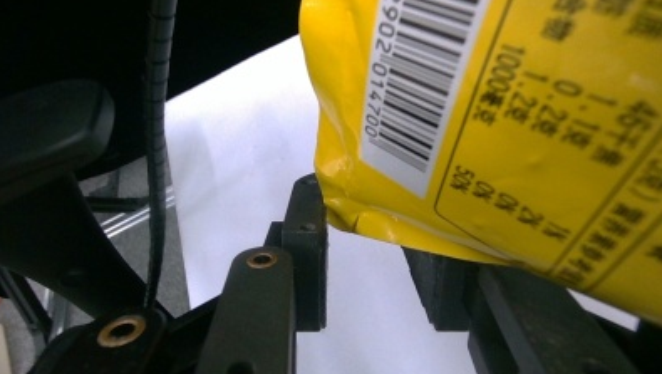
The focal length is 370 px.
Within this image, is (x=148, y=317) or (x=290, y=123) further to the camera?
(x=290, y=123)

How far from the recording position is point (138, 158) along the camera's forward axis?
1.277 meters

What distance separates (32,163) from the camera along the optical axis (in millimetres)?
214

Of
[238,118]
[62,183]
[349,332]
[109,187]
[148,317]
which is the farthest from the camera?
[109,187]

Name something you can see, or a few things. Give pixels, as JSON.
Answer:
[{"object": "packet", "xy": [520, 109]}]

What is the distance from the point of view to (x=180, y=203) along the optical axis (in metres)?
0.283

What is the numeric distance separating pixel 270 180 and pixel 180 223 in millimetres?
75

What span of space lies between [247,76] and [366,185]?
0.308 m

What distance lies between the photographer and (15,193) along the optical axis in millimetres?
222

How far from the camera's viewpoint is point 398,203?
6.9 cm

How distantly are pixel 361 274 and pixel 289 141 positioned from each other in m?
0.125

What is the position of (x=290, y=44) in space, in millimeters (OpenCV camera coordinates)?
(-39, -139, 355)

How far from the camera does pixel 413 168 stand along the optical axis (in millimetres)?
62

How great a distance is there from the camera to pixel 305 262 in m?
0.080

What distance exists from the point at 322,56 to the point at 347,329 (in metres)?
0.159

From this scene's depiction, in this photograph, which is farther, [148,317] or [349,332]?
[349,332]

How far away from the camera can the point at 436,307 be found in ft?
0.276

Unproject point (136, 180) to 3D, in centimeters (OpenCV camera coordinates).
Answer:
(-69.7, -2.4, 131.5)
